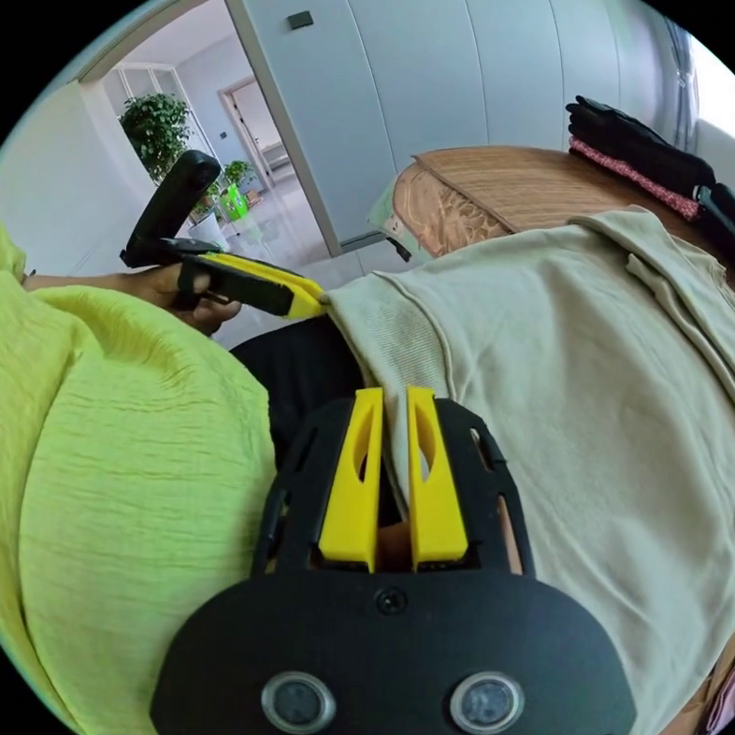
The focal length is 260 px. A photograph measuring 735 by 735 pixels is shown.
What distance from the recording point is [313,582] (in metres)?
0.043

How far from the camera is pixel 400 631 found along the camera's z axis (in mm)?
33

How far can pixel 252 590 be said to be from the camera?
4.1 centimetres

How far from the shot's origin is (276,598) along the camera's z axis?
40mm

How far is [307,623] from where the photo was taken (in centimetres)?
3.5

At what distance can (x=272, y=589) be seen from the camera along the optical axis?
0.042 metres
